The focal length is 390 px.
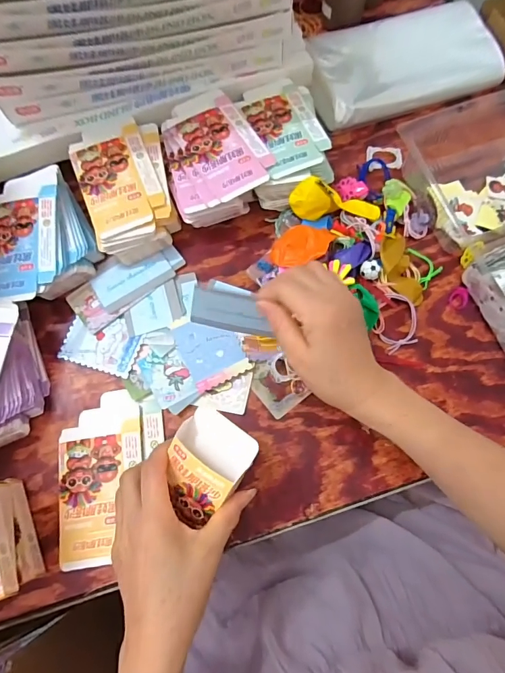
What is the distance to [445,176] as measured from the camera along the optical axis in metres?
0.505

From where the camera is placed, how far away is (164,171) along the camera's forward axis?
0.465 metres

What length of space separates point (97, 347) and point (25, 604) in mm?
251

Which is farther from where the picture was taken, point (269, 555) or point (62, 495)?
point (269, 555)

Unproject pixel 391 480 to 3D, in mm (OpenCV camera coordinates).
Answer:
(139, 145, 385)

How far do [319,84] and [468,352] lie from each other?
0.393 m

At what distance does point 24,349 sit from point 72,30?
0.321 meters

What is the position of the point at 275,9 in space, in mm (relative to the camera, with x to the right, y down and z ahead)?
(25, -349, 435)

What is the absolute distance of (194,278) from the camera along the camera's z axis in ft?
1.520

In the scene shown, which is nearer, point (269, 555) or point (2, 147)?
point (269, 555)

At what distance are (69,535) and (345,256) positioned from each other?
15.73 inches

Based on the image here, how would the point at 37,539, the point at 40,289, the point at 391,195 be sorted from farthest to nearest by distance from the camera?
the point at 391,195 → the point at 40,289 → the point at 37,539

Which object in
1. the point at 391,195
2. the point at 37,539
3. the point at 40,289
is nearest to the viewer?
the point at 37,539

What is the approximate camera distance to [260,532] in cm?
37.7

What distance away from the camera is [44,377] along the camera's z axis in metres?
0.435

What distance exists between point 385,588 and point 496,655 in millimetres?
136

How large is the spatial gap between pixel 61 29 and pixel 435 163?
44.1 centimetres

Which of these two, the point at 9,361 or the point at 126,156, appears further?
the point at 126,156

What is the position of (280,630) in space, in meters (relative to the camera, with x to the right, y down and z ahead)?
(0.026, 0.275, 0.355)

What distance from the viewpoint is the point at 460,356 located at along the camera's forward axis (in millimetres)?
427

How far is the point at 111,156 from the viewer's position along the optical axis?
46.3cm

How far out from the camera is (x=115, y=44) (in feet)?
1.385

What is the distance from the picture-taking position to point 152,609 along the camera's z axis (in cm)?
27.7
